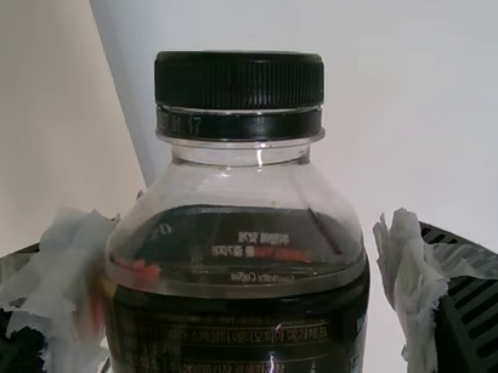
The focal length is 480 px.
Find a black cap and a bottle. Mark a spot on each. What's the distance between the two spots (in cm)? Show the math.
Black cap: pixel (205, 83), depth: about 9.2 cm
Bottle: pixel (238, 271), depth: about 9.1 cm
Gap in the image plane: about 3.7 cm
Depth gap = 9.2 - 9.1 = 0.1 cm
Straight-line distance = sqrt(gap in the image plane^2 + depth gap^2) = sqrt(3.7^2 + 0.1^2) = 3.7 cm
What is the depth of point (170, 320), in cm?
8.9
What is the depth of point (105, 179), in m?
0.53
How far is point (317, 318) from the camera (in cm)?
9.1
